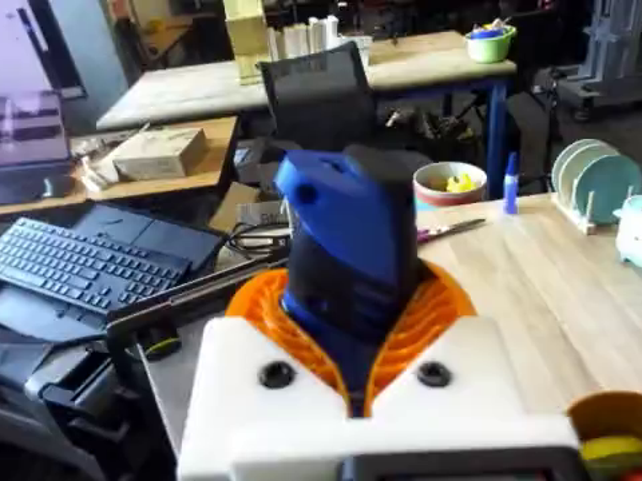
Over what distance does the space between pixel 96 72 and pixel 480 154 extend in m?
2.077

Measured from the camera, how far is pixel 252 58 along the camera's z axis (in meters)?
2.381

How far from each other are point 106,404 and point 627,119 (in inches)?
146.80

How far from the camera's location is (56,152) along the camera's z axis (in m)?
1.632

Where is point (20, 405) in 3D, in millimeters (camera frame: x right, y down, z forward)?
(-247, 137, 420)

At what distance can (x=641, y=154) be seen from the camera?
2763 millimetres

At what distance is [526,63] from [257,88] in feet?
7.565

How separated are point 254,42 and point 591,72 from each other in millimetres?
2657

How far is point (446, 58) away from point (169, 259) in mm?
1992

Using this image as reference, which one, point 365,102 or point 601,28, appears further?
point 601,28

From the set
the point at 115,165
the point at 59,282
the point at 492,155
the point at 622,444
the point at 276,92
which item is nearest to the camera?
the point at 622,444

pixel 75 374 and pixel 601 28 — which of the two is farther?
pixel 601 28

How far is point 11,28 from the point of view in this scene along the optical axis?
160.0 centimetres

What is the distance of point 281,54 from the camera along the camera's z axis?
2.419m

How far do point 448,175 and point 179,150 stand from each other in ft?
2.714

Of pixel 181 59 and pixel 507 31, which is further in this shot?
pixel 181 59

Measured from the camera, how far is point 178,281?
802mm

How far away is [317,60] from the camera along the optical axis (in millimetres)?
2086

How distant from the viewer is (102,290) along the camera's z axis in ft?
2.674

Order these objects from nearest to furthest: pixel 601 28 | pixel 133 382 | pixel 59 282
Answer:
1. pixel 133 382
2. pixel 59 282
3. pixel 601 28

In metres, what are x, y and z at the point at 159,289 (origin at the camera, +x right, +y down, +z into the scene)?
(-0.255, 0.077, 0.793)

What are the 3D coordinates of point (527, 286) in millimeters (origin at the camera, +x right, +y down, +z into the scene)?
(314, 70, 728)

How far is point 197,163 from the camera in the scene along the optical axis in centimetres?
157.2
